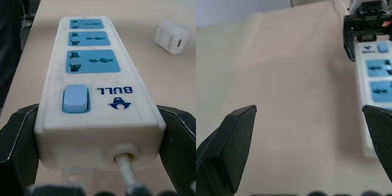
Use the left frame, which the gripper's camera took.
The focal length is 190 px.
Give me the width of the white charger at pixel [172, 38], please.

About 4.9 centimeters.

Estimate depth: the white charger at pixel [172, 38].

About 28.2 centimeters.

